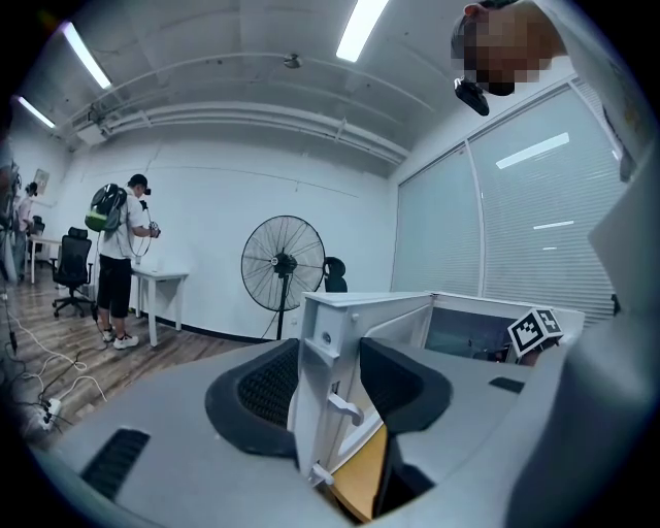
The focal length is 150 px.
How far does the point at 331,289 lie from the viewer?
127.9 cm

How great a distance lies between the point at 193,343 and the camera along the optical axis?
1224 millimetres

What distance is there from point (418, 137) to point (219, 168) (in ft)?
8.592

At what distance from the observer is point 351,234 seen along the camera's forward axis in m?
1.973

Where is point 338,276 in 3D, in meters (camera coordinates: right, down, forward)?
(0.063, 0.104, 1.175)

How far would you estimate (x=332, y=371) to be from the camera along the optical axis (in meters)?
0.099

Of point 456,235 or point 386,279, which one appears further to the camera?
point 386,279

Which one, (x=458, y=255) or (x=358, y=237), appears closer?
(x=458, y=255)

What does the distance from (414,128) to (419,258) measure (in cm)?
184.5

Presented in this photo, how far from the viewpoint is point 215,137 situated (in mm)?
1539

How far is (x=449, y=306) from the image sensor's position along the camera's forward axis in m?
0.317

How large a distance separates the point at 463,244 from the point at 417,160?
1.266m

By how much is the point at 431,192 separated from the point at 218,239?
2424 millimetres

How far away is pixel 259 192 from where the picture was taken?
1722 mm

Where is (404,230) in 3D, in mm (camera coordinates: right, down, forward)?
(889, -394, 1738)

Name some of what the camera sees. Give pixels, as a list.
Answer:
- person (124, 259)

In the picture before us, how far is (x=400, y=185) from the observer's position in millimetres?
1890

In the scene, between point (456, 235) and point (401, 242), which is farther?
point (401, 242)
